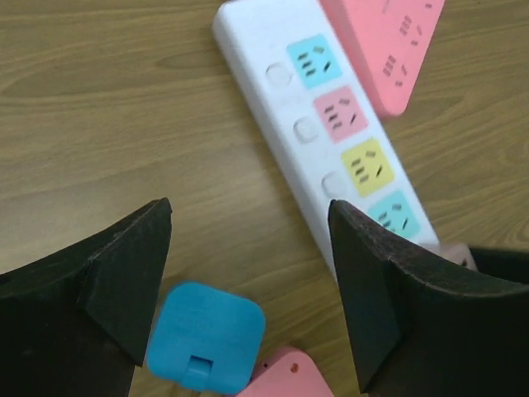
From the camera's view, which side of the blue square plug at (x=204, y=337) should I push, left or right, to slide it away from the pink triangular adapter at (x=381, y=15)? -> right
A vertical partition drawn in the image halfway between the blue square plug at (x=204, y=337) and the pink triangular adapter at (x=381, y=15) splits the picture in two. Which part holds the pink triangular adapter at (x=381, y=15): right or left? -> right
